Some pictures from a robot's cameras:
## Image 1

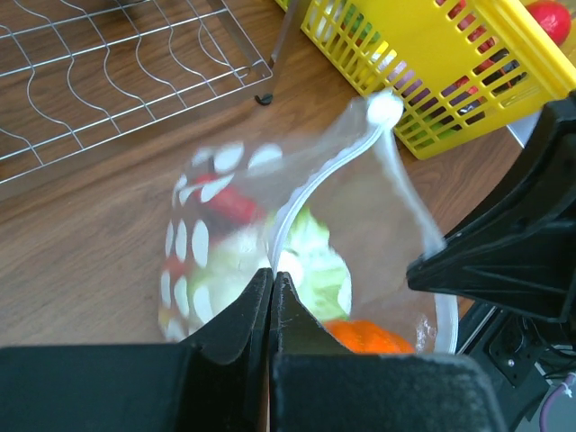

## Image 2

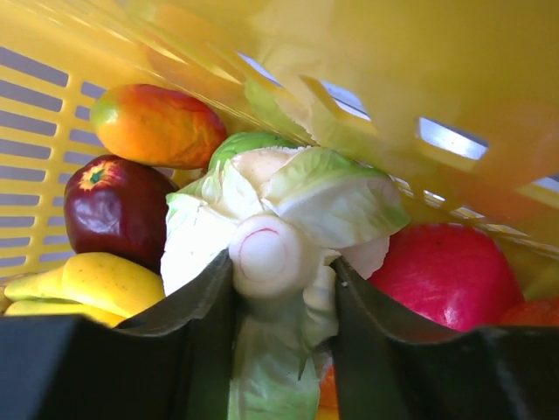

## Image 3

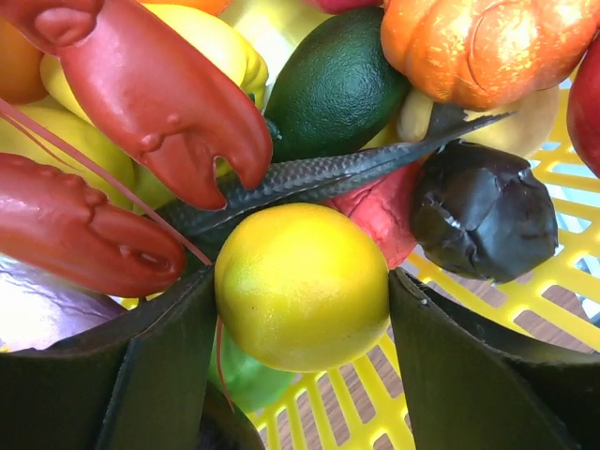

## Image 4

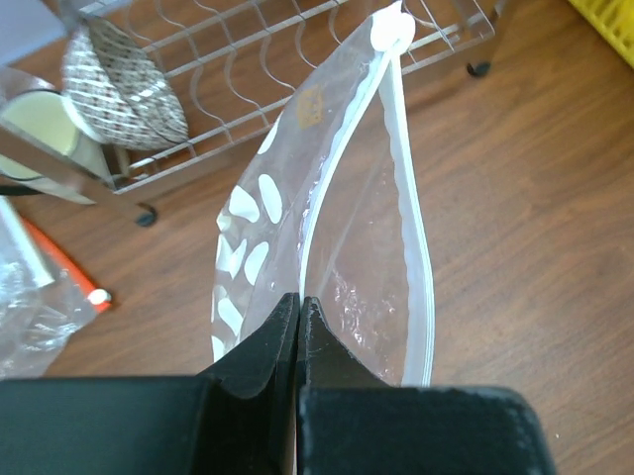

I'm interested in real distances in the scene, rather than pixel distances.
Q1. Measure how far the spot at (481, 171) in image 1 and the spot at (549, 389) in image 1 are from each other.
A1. 33.7 cm

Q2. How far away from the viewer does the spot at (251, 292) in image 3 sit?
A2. 11.7 cm

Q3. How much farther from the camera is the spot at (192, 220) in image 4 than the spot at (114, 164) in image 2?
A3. 20.2 cm

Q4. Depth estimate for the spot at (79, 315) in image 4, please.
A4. 38.4 cm

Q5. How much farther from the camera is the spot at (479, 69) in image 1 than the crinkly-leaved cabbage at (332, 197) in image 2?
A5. 24.0 cm

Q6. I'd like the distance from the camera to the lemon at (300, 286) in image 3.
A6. 11.5 cm

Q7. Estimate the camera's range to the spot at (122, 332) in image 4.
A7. 38.6 cm

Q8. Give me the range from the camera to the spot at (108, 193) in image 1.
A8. 38.5 cm

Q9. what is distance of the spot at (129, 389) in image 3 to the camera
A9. 6.9 cm

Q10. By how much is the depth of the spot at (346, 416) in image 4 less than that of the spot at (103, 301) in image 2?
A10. 13.9 cm

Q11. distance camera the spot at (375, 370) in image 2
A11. 6.0 cm

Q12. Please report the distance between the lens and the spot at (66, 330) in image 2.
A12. 3.4 cm

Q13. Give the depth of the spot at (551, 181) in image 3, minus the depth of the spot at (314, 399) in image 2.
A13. 5.4 cm

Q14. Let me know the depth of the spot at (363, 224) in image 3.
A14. 17.8 cm

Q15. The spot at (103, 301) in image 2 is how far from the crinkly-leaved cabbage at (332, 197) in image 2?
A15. 12.7 cm

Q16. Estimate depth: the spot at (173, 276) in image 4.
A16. 39.3 cm

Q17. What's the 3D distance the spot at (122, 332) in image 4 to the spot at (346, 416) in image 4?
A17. 41.6 cm

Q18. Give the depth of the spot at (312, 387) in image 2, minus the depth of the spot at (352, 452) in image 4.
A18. 9.1 cm

